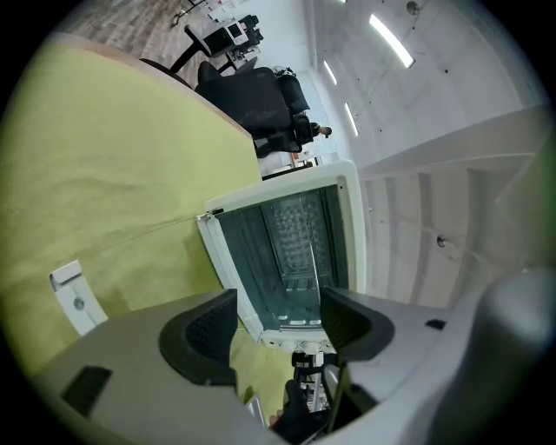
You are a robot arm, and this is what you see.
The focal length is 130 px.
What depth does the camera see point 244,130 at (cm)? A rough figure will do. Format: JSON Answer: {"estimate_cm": 49}
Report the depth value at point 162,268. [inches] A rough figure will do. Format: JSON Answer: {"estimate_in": 6}
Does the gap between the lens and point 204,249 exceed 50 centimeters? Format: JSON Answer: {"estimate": false}
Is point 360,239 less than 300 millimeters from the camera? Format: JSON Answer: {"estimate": true}
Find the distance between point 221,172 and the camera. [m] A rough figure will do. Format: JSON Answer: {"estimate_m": 0.32}
